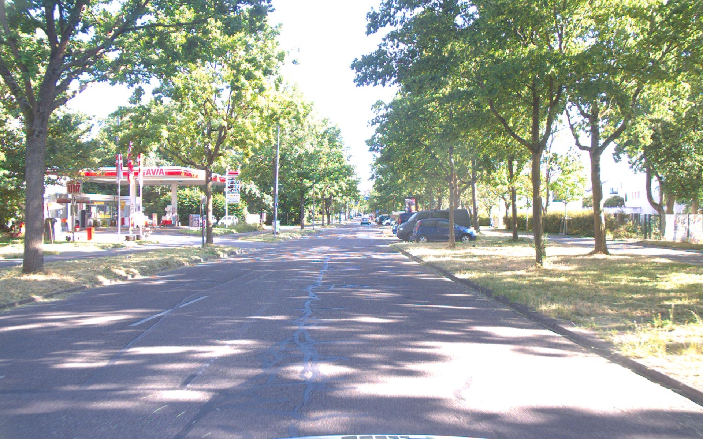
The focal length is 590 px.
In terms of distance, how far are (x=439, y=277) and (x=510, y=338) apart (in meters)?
8.00

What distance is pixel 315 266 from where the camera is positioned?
1919cm

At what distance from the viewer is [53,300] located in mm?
12789

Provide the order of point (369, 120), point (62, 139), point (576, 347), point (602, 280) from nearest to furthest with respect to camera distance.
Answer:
point (576, 347), point (602, 280), point (369, 120), point (62, 139)

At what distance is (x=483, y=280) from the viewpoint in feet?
46.2

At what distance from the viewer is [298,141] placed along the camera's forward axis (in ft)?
157

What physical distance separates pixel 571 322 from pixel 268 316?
4.53 m

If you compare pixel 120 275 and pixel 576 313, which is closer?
pixel 576 313

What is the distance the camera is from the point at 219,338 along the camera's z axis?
7.49 metres

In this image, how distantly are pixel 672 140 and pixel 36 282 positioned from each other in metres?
26.5

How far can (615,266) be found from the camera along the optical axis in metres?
17.0

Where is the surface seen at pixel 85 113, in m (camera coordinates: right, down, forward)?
(-15.78, -5.66, 34.33)

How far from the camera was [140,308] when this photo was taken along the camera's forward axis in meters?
10.6

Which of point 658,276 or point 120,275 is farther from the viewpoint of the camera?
point 120,275

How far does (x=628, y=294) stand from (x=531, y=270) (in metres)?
5.30

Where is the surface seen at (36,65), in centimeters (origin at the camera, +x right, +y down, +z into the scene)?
(-857, -384, 1581)

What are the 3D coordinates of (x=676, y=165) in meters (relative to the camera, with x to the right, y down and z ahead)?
(15.46, -2.35, 28.67)

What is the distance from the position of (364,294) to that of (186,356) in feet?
18.9

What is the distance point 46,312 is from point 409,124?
1736 centimetres

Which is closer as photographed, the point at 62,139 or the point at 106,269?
the point at 106,269

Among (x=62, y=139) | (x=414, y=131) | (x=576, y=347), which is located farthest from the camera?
(x=62, y=139)

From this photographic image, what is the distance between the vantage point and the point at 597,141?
26.5 metres

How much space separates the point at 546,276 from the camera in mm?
14643
